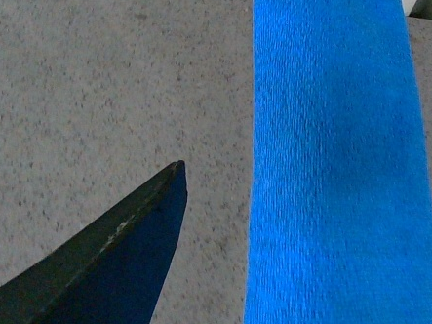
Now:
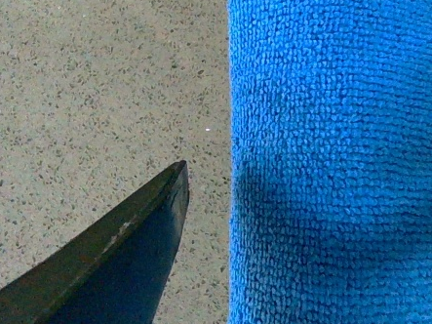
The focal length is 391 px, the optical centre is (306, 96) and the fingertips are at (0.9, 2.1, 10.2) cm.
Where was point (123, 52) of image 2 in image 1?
[138, 67]
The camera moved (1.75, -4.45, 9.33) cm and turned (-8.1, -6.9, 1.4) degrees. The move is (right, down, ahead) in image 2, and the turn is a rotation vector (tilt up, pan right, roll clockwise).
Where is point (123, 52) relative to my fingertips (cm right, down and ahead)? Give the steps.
In image 1: (138, 67)
Lens distortion: small
Corrected for the turn = (138, 67) rotated by (8.1, 6.9, -1.4) degrees = (187, 16)
Parallax in x = 187 - 123 = 64 px
Pixels from centre = 187 - 306 = -119 px
Depth = (focal length × move right - pixels from centre × move ahead) / parallax = (391 × 1.75 - (-119) × 9.33) / 64 = (684.25 - (-1110.27)) / 64 = 1794.52 / 64 = 28.0 cm
Right of the camera = (x - centre x) × depth / focal length = (123 - 306) × 28.0 / 391 = -13.1 cm
Down from the camera = (y - centre y) × depth / focal length = (52 - 96) × 28.0 / 391 = -3.2 cm
Offset = (right, down, depth) - fingertips = (-13.1, -3.2, 28.0) - (0.9, 2.1, 10.2) = (-14.0, -5.3, 17.8) cm
Would closing now pinch that exact spot? no
